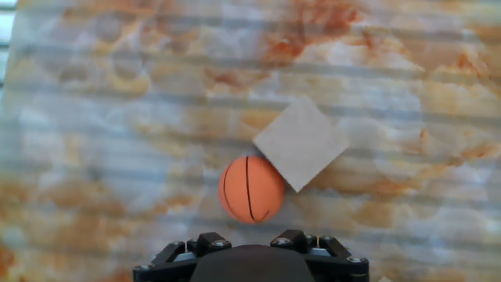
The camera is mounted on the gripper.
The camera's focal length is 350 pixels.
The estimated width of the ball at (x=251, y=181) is 2.3 inches.
